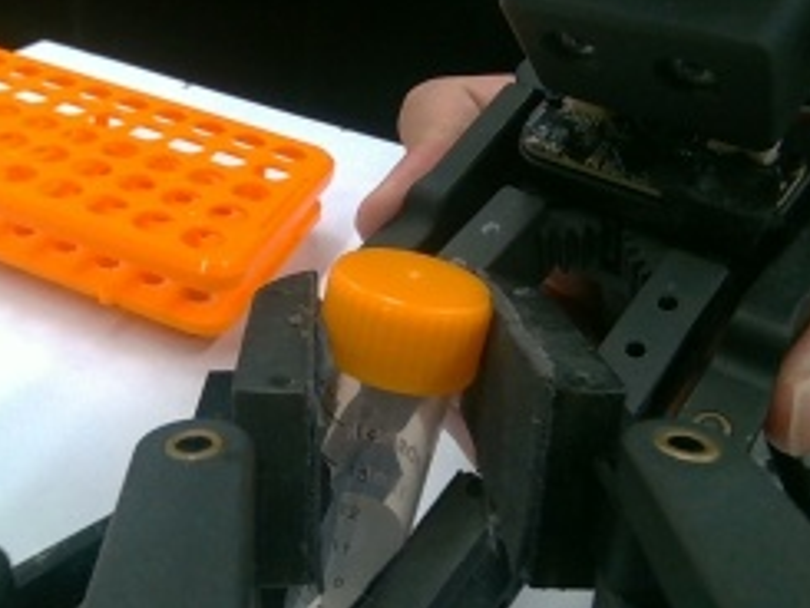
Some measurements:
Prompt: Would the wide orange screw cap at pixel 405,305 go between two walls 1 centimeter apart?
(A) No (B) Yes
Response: A

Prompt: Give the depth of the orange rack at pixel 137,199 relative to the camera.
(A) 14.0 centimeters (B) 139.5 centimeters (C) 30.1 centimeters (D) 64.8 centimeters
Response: C

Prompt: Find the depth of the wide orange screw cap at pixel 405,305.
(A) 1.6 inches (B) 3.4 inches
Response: B

